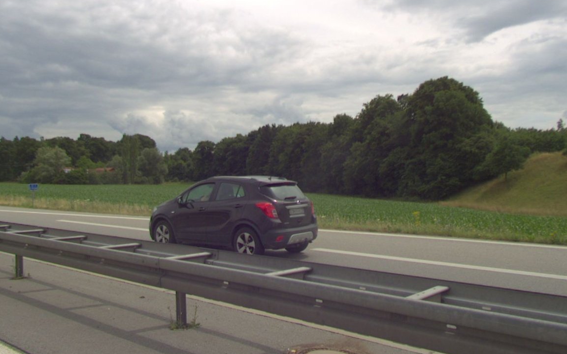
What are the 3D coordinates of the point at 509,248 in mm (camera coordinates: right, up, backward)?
(5075, -1562, -11470)

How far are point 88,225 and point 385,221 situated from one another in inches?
457

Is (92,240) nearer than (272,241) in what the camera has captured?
No

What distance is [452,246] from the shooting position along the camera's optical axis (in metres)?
11.7

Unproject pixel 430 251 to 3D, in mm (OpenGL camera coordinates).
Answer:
(3157, -1570, -10879)

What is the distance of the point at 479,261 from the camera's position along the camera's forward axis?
32.1 ft

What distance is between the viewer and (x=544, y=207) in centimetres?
7359

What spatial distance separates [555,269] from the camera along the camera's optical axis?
8927 mm

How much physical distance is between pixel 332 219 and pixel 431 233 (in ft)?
21.8

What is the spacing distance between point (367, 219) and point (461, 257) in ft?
9.04

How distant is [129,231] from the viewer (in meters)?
15.0

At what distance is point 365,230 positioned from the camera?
28.1 feet

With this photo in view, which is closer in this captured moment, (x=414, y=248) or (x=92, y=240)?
(x=414, y=248)

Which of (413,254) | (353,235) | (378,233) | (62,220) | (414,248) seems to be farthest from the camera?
(62,220)

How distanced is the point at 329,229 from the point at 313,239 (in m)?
0.42

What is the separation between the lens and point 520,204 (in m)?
80.2

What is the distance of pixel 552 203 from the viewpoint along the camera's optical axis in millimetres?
72993

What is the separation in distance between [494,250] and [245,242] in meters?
5.65

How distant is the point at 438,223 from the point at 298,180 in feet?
27.7

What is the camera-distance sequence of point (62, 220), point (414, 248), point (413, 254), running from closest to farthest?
point (413, 254) < point (414, 248) < point (62, 220)

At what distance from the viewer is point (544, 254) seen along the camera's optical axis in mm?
10554

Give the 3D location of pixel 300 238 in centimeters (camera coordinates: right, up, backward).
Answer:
(28, -106, -878)

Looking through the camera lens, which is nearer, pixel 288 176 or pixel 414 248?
pixel 288 176
